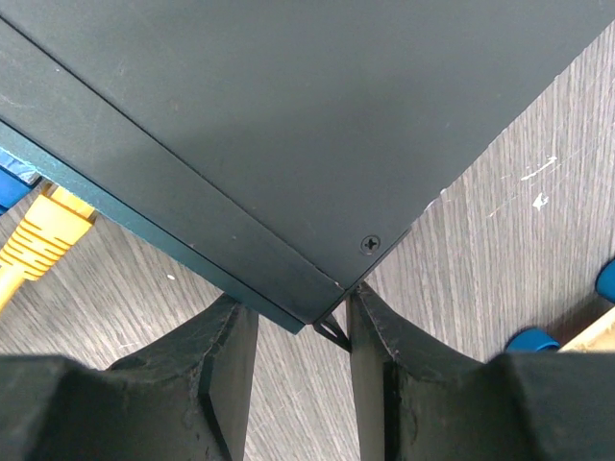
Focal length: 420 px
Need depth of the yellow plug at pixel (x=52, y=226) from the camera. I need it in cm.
Roughly 9.8 centimeters from the viewpoint.

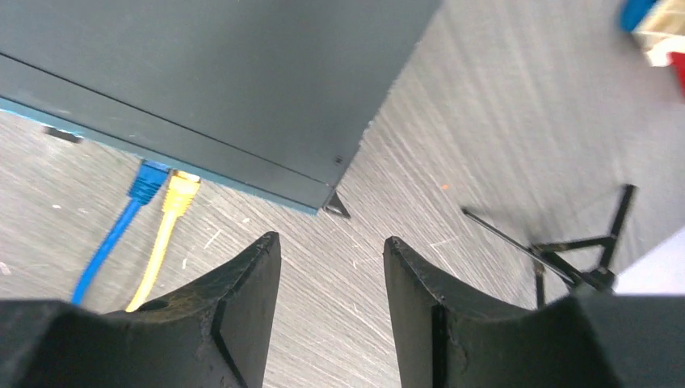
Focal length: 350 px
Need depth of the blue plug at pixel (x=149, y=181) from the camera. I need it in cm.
Roughly 16.8 centimeters from the viewpoint.

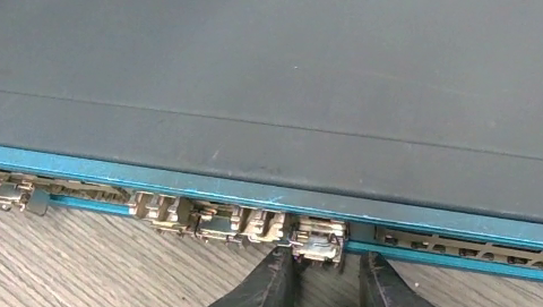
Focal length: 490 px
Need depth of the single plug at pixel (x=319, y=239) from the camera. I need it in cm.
Roughly 13.0 centimeters from the viewpoint.

